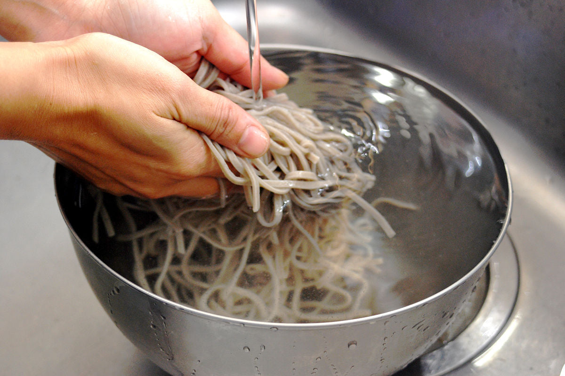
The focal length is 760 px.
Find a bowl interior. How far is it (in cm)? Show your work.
Position in the image: (401, 167)
Endpoints: (59, 167), (506, 177)
Apparent span = sqrt((506 - 59)^2 + (177 - 167)^2) = 447 px
Physical span: about 27.9 cm
Distance = focal length * physical span / apparent span = 760 * 27.9 / 447 = 47.4 cm
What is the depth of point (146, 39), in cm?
48.4
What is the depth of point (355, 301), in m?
0.406
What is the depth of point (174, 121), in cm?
41.5
